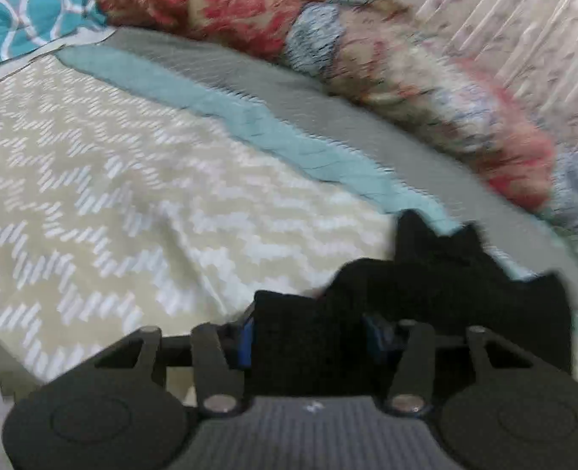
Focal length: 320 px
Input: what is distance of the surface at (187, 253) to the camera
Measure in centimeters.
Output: Seen from the camera, the surface at (187, 253) lies at a depth of 17.6 cm.
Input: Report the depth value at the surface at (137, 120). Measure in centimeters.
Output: From the look of it, the surface at (137, 120) is 25.4 cm from the camera.
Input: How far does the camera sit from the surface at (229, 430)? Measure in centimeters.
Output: The photo places the surface at (229, 430) at a depth of 5.3 cm.
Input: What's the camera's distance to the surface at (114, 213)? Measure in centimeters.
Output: The photo places the surface at (114, 213) at a depth of 17.8 cm.
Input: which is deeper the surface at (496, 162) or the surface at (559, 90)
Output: Of the surface at (496, 162) and the surface at (559, 90), the camera is farther from the surface at (559, 90).
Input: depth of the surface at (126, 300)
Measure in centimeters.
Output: From the viewpoint of this photo, the surface at (126, 300) is 14.5 cm away.
